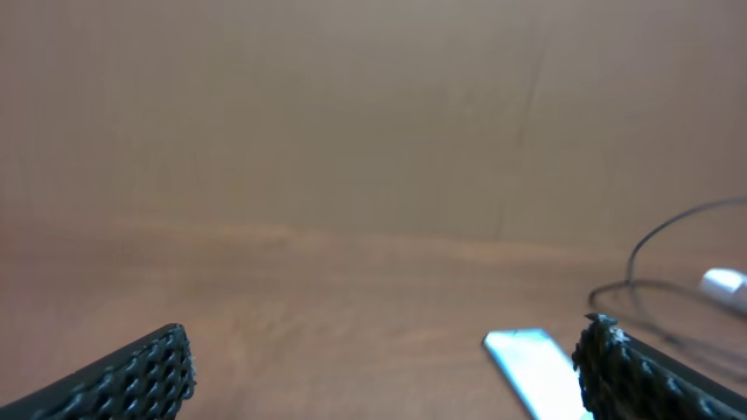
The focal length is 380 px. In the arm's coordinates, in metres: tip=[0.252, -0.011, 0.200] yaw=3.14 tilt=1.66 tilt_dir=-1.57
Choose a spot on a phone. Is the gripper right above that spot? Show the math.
Phone: at (532, 362)
Going straight down, the gripper lands: below the picture
Error right in the picture: about 0.190 m
Error up in the picture: about 0.227 m
Picture right, in the arm's axes = (cos(yaw), sin(yaw)) = (cos(3.14), sin(3.14)) = (-1.000, 0.002)
Picture up, in the arm's axes = (-sin(yaw), cos(yaw)) = (-0.002, -1.000)
Move = error right * picture right + error up * picture up = 0.190 * (-1.000, 0.002) + 0.227 * (-0.002, -1.000) = (-0.190, -0.227) m
New position = tip + move = (0.252, -0.011) + (-0.190, -0.227) = (0.062, -0.238) m
Length of the move = sqrt((-0.190)^2 + (-0.227)^2) = 0.296 m
Lined up (within 0.02 m)? 0.296 >= 0.02, so no
